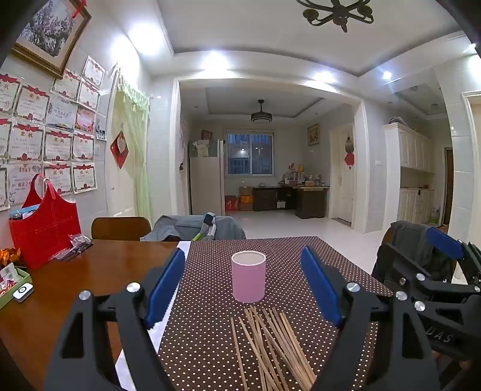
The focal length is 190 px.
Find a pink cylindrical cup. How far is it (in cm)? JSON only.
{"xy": [249, 277], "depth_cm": 38.5}
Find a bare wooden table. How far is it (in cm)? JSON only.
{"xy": [90, 271], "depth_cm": 44.4}
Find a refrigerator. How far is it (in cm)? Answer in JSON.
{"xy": [207, 180], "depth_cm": 373.2}
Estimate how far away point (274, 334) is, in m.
0.285
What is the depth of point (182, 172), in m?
2.912
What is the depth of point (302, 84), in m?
2.179
